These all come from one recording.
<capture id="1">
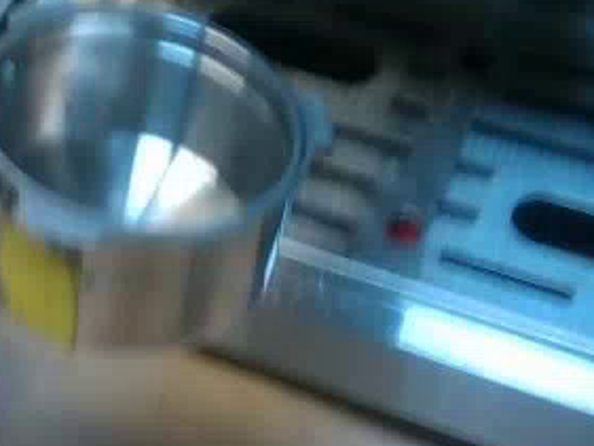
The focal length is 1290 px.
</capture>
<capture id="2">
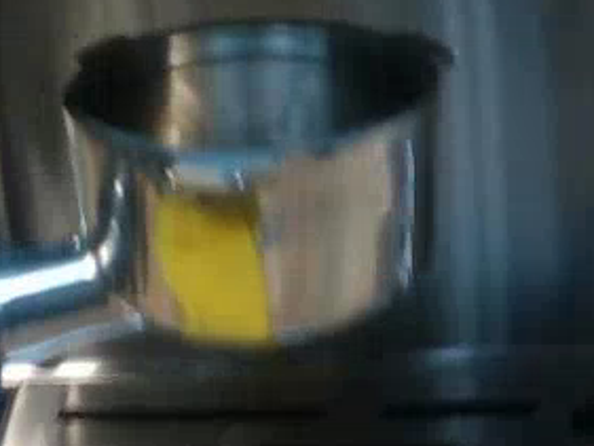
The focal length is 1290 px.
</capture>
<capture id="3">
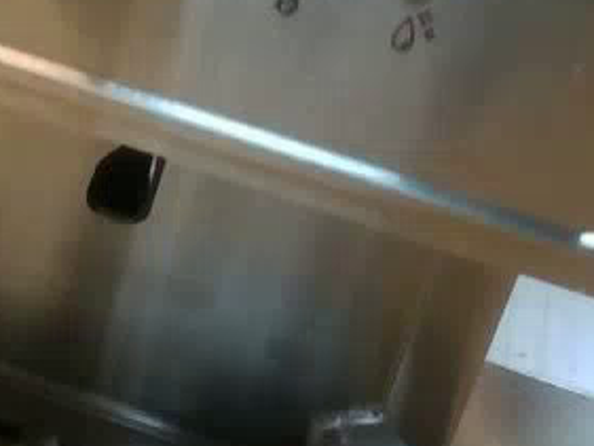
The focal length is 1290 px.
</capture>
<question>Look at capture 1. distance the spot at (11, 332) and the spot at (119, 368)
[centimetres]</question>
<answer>3.8cm.</answer>
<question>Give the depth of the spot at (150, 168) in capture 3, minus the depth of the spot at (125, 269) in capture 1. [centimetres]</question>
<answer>8.1cm.</answer>
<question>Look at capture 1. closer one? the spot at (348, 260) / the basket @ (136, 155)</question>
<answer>The basket @ (136, 155).</answer>
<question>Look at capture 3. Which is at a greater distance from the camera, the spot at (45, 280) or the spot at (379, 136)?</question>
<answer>The spot at (45, 280).</answer>
